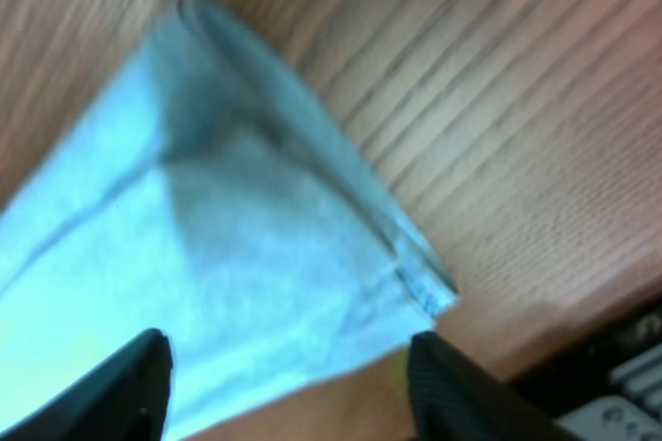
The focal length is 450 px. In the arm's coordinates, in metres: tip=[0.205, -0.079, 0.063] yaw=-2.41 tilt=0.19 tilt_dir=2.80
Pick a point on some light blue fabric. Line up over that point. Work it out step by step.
Light blue fabric: at (204, 223)
Spot straight below the gripper: (270, 173)
Error right in the image ≈ -0.024 m
Error up in the image ≈ -0.021 m
Image right, in the arm's axes = (cos(yaw), sin(yaw)) = (cos(-2.41), sin(-2.41)) = (-0.744, -0.668)
Image up, in the arm's axes = (-sin(yaw), cos(yaw)) = (0.668, -0.744)
Move = error right × image right + error up × image up = -0.024 × (-0.744, -0.668) + (-0.021) × (0.668, -0.744) = (0.004, 0.032) m
Goal = tip + move = (0.205, -0.079) + (0.004, 0.032) = (0.209, -0.047) m
Length of the move = √(0.004² + 0.032²) = 0.032 m
Lined up to begin with (within 0.02 m)? 0.032 ≥ 0.02, so no
